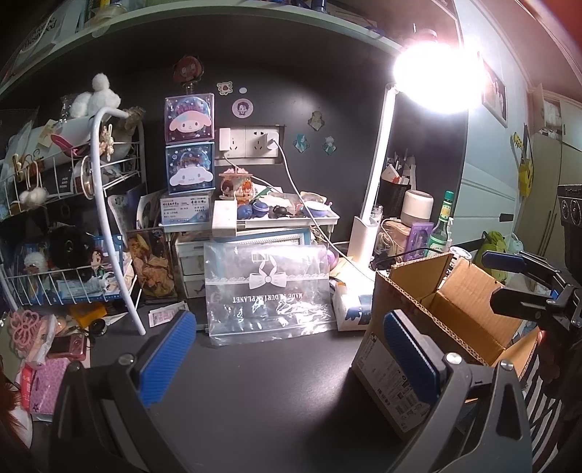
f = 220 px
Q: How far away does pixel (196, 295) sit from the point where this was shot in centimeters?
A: I'd estimate 41.6 cm.
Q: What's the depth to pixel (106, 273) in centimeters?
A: I'd estimate 27.8 cm.
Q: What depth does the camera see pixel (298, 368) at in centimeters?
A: Depth: 29.4 cm.
